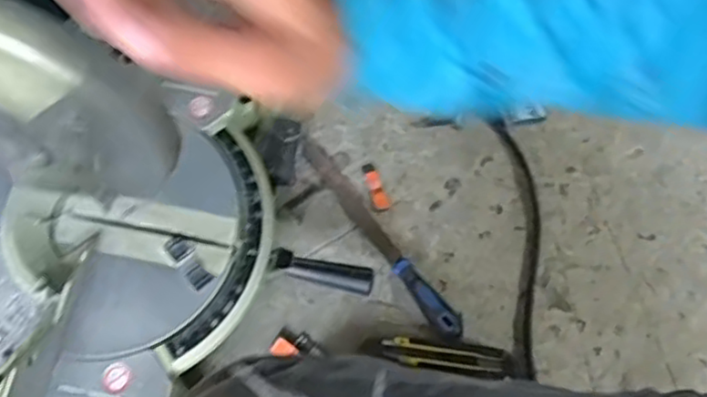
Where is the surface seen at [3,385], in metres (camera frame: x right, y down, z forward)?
(-0.299, 0.160, 0.587)

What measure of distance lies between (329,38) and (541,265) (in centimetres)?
59.1

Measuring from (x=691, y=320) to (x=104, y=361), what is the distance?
646 mm

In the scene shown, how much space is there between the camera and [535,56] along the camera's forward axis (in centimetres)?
31.9

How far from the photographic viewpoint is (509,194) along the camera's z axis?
0.837 metres

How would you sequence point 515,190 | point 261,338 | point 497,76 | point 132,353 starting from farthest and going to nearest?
1. point 515,190
2. point 261,338
3. point 132,353
4. point 497,76

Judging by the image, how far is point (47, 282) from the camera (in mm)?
674

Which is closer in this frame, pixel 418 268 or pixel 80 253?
pixel 80 253

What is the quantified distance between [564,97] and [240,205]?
450 mm

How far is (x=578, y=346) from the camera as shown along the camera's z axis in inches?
30.61

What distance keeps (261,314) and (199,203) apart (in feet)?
0.481

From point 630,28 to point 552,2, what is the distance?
38mm

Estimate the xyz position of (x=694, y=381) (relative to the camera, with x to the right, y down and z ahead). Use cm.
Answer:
(38.0, 20.4, 76.7)

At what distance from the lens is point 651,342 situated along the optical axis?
0.780 metres

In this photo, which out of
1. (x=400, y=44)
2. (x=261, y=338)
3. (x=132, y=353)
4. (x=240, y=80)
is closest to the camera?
(x=240, y=80)

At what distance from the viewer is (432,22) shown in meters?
0.299

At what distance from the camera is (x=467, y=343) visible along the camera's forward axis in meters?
0.765

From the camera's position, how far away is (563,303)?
2.604 ft

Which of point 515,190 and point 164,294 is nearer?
point 164,294

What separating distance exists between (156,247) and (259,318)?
142mm

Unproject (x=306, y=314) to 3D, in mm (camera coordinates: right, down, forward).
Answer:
(-53, 131, 777)

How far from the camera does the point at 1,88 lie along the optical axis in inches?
15.97
